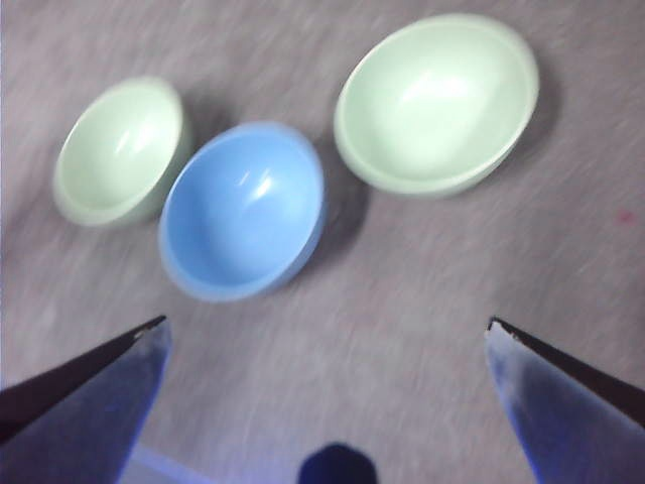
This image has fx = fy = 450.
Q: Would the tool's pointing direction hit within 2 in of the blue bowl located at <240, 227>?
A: no
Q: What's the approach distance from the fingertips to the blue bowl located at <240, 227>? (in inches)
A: 10.4 in
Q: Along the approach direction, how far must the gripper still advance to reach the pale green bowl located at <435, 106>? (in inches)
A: 11.0 in
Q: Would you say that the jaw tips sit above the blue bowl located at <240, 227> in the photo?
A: no
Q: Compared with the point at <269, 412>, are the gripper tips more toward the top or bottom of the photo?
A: top
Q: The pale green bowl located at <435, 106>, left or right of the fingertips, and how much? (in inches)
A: right: 3.5 in
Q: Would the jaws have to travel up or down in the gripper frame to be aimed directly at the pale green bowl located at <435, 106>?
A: up
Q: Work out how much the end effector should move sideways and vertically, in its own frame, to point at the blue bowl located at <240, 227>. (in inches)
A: left: 3.1 in, down: 2.5 in
